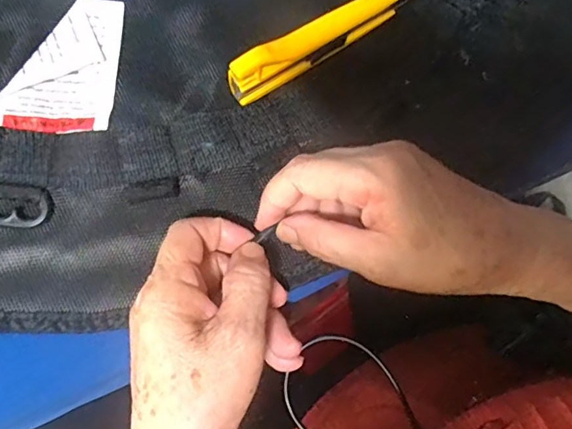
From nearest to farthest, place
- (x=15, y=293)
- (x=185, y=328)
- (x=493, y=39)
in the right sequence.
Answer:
(x=185, y=328) → (x=15, y=293) → (x=493, y=39)

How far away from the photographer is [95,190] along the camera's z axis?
304 mm

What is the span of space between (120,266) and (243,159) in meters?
0.103

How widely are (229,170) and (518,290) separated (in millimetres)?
180

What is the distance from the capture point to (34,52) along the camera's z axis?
1.016ft

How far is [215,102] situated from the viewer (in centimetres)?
31.8

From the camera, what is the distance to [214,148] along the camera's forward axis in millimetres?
314

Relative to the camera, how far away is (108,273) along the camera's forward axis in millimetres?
302

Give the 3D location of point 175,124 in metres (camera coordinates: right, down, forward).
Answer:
(-0.073, -0.059, 0.314)

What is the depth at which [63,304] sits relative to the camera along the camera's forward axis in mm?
297

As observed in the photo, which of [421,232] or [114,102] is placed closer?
[421,232]

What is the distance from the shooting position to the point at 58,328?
0.295 meters

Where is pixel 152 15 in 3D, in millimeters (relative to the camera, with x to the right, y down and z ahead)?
(-90, -134, 322)

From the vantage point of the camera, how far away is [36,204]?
0.299 metres

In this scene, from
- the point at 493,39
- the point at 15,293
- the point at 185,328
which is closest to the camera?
the point at 185,328

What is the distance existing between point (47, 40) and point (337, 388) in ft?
1.036

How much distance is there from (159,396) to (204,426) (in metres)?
0.025

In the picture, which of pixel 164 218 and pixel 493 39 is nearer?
pixel 164 218

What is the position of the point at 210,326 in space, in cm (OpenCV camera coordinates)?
(-3.7, 5.6, 24.1)

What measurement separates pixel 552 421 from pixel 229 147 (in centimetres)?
22.4

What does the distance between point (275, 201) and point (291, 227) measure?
18 mm

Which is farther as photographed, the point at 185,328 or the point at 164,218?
the point at 164,218

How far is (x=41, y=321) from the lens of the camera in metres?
0.295
